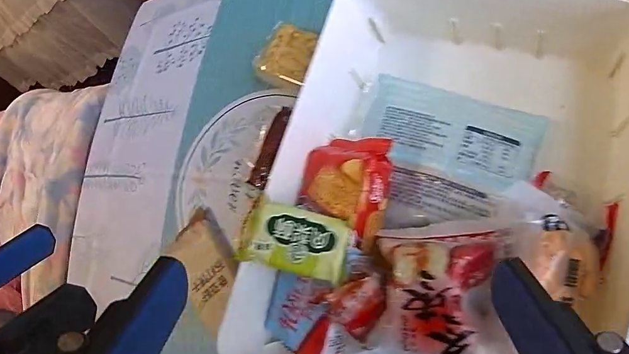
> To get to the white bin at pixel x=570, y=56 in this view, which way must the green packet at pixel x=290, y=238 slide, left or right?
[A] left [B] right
B
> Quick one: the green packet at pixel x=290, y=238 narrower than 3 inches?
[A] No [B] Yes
B
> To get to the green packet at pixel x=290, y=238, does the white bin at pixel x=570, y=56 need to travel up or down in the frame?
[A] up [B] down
B
